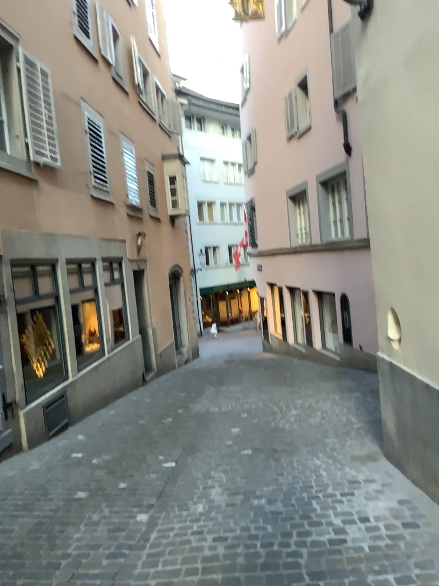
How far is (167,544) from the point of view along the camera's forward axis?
2.95 m

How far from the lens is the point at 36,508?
3.69m

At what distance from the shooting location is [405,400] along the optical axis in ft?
11.4

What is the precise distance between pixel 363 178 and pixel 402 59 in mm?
1113

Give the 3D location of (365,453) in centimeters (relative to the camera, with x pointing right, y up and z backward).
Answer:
(132, -150, -434)

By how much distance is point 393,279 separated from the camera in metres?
3.53

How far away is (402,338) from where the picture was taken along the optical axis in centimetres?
358

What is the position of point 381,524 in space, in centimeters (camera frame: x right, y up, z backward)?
(99, -143, -291)

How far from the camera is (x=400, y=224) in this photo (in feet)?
10.8

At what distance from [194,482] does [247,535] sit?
1.15 m

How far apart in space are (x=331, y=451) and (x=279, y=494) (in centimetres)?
110

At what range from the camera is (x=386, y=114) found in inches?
127

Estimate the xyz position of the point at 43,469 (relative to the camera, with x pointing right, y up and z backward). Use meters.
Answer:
(-1.70, -1.77, -4.69)

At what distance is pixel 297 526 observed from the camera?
9.88 ft

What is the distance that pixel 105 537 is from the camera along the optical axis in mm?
3127
